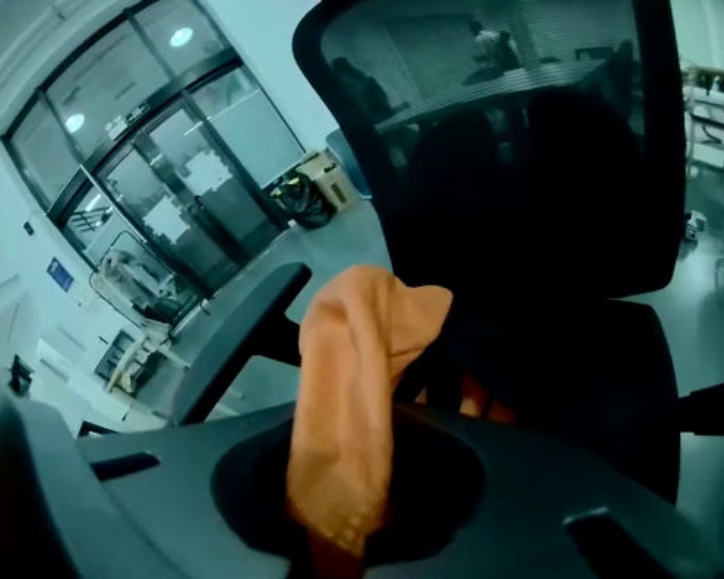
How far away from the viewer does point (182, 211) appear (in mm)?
2290

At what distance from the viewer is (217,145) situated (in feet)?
7.244

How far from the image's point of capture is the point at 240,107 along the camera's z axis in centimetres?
215.3

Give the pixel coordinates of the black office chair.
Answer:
(528, 177)

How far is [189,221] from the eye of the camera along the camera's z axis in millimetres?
2385

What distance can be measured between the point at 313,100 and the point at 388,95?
313.8 centimetres

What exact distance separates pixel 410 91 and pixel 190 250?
3345 mm

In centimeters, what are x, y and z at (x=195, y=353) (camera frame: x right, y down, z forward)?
(-175.4, 68.7, 193.7)

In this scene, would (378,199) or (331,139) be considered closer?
(378,199)

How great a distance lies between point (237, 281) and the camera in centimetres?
274.9

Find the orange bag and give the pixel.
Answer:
[350, 411]

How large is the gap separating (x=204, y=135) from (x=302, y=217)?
1775mm

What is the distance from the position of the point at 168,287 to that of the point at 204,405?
11.289 ft

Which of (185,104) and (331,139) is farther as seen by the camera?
(185,104)

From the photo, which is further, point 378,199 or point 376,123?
point 378,199

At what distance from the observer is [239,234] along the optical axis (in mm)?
2798

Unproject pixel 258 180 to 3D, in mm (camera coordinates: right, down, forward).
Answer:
(-1438, -1513, 2671)

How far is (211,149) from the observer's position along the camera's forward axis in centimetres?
219.3

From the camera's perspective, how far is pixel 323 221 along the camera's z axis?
2.443 meters
